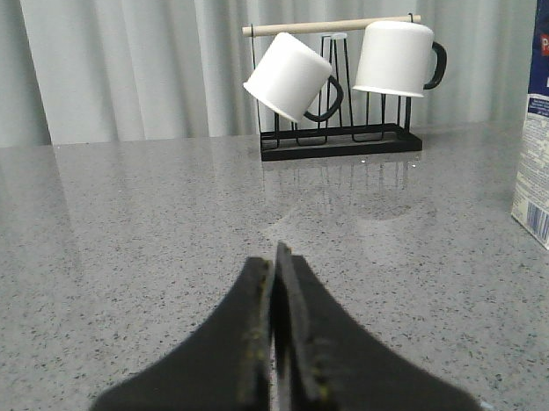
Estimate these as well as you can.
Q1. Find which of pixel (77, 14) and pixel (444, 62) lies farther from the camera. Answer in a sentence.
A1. Of the two, pixel (77, 14) and pixel (444, 62), the farther is pixel (77, 14).

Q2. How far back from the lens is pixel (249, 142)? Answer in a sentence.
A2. Pixel (249, 142) is at a depth of 719 millimetres.

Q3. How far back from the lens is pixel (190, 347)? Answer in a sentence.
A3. The depth of pixel (190, 347) is 73 millimetres.

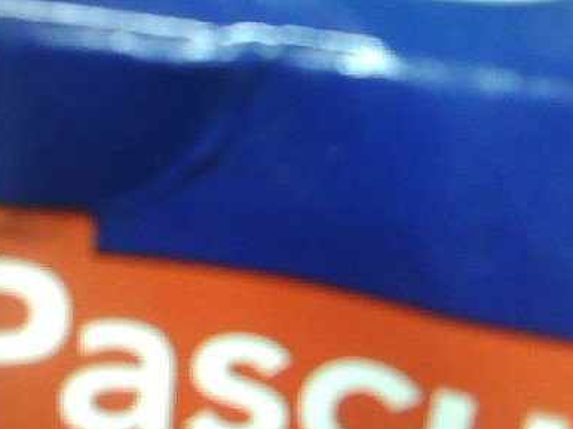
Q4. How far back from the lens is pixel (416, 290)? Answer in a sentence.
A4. Pixel (416, 290) is at a depth of 62 millimetres.

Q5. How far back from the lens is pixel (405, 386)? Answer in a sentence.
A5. The depth of pixel (405, 386) is 65 millimetres.

